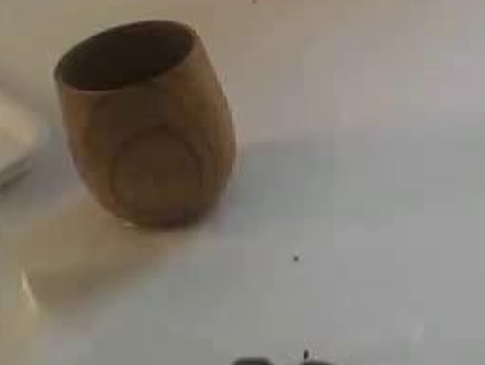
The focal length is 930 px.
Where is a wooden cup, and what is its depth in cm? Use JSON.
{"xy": [146, 120], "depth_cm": 42.3}
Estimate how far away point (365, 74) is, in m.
0.562
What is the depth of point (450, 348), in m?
0.362
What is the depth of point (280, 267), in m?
0.425
